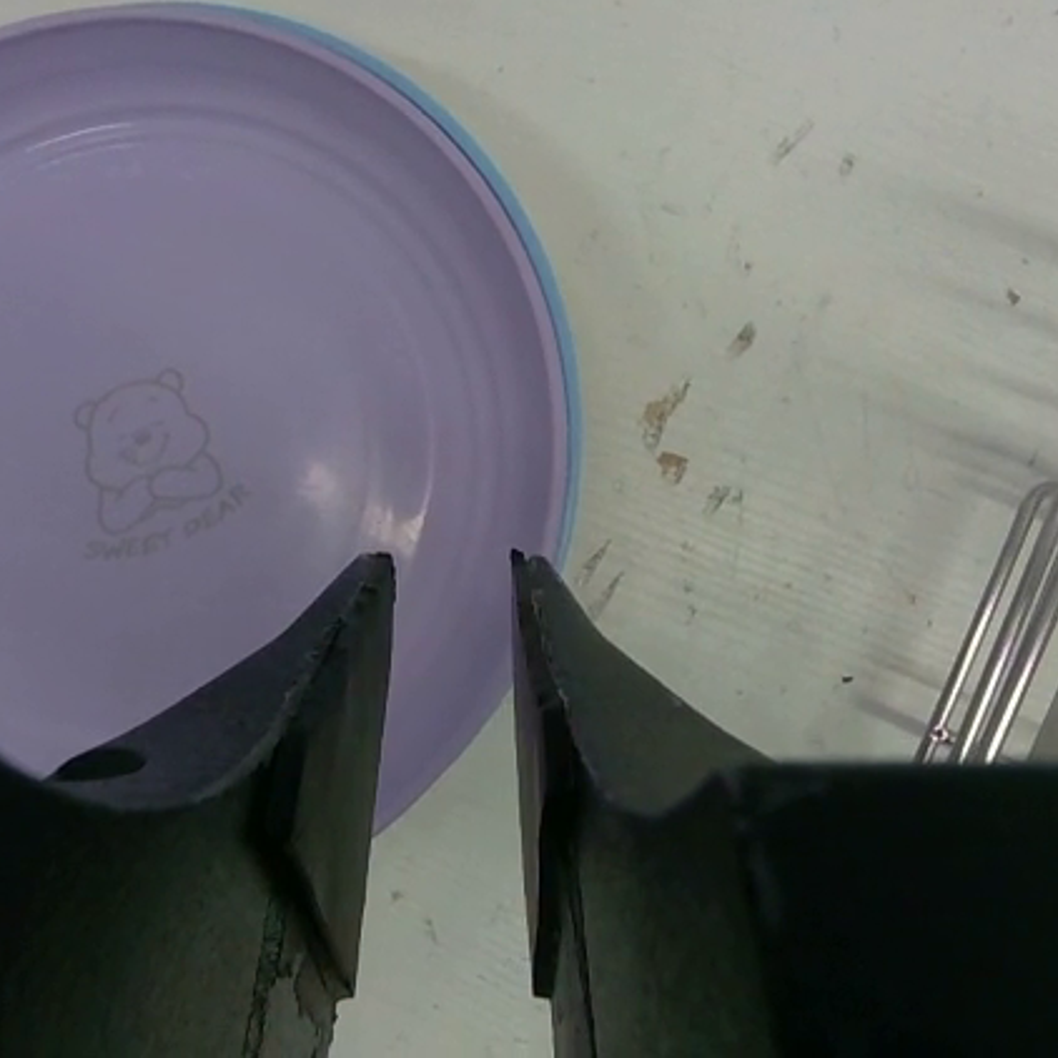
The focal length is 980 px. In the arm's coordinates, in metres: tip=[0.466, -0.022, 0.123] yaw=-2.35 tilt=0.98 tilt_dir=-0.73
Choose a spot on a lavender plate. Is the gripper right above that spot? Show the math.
Lavender plate: at (58, 432)
Spot straight below the gripper: (476, 618)
Error right in the picture ≈ -0.102 m
Error up in the picture ≈ 0.044 m
Picture right, in the arm's axes = (cos(yaw), sin(yaw)) = (cos(-2.35), sin(-2.35)) = (-0.703, -0.711)
Picture up, in the arm's axes = (-sin(yaw), cos(yaw)) = (0.711, -0.703)
Move = error right · picture right + error up · picture up = -0.102 · (-0.703, -0.711) + 0.044 · (0.711, -0.703) = (0.103, 0.042) m
Target = tip + move = (0.466, -0.022) + (0.103, 0.042) = (0.569, 0.020) m
Length of the move = √(0.103² + 0.042²) = 0.111 m
Lined up (within 0.02 m)? 0.111 ≥ 0.02, so no
